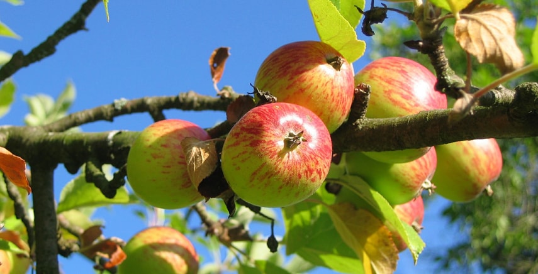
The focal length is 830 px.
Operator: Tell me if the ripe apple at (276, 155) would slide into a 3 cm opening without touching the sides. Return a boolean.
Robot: False
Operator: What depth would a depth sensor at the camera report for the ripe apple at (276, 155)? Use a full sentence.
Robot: Relative to the camera, the ripe apple at (276, 155) sits at a depth of 49.0 cm.
